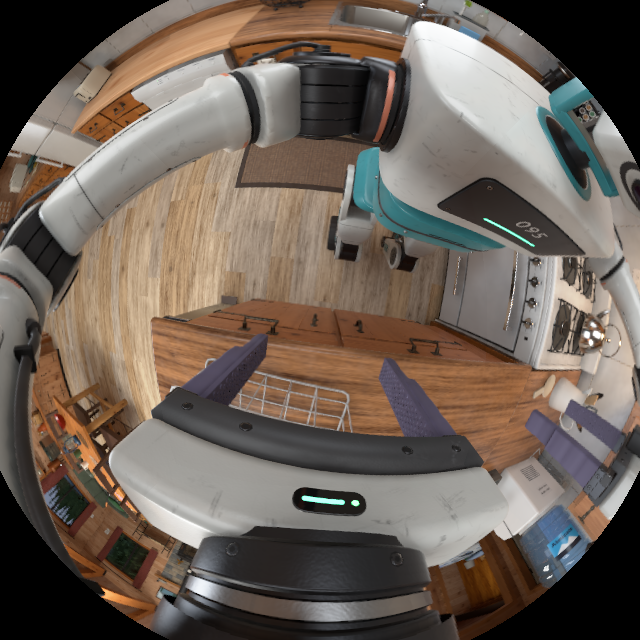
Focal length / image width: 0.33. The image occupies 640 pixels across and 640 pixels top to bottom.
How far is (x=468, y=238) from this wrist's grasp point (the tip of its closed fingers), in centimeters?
30.7

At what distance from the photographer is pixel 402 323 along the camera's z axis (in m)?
1.064

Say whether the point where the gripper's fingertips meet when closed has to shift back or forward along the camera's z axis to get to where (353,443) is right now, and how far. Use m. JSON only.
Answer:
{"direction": "back", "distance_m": 0.139}

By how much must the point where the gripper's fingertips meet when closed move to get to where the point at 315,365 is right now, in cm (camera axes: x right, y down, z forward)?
(-1.5, 6.4, 26.2)

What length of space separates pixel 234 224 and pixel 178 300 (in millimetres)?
713

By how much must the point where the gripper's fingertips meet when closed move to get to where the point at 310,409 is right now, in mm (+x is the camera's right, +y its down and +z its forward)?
(-28, 182, 285)

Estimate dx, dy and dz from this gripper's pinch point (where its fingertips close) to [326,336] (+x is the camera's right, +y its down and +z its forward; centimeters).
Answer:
(1.5, 1.2, 42.5)

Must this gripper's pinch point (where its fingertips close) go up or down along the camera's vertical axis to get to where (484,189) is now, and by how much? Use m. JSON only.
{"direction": "up", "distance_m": 0.144}

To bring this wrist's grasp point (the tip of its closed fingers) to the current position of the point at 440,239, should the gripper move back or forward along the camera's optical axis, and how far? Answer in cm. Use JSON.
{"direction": "forward", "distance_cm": 12.2}

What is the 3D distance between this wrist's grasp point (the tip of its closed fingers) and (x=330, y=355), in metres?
0.260

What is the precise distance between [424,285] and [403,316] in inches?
10.22

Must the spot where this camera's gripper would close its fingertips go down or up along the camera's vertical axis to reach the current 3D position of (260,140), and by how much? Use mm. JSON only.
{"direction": "up", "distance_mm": 192}

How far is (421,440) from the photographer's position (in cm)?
6.9

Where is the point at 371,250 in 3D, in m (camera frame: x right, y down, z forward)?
(0.327, -0.441, 1.278)

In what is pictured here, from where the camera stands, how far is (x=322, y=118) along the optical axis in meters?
0.129

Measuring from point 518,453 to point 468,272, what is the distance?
996 mm

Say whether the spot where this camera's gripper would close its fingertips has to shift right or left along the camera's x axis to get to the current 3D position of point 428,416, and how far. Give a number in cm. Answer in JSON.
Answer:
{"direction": "right", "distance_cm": 5.9}

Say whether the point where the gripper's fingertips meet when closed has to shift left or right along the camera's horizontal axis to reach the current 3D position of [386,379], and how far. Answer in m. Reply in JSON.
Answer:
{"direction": "right", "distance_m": 0.055}

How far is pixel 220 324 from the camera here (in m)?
0.589

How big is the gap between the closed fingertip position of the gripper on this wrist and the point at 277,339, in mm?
283
